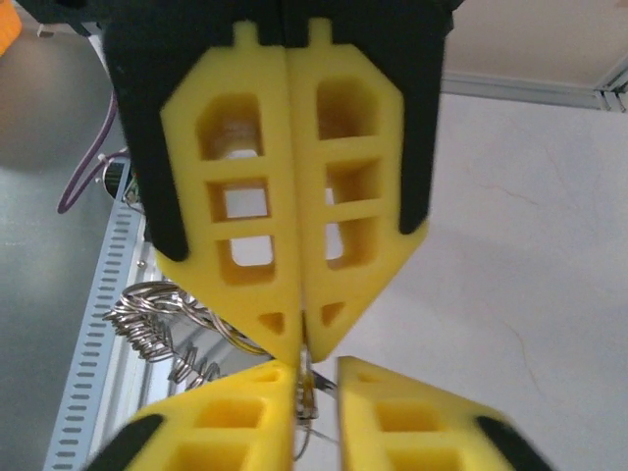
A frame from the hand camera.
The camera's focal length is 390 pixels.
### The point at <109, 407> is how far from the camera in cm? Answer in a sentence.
Its depth is about 41.2 centimeters.

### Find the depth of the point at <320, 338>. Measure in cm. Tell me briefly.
About 8.0 centimeters from the camera.

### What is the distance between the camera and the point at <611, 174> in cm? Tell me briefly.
Estimated at 62.6 centimeters.

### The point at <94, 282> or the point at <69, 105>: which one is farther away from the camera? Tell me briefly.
Probably the point at <69, 105>.

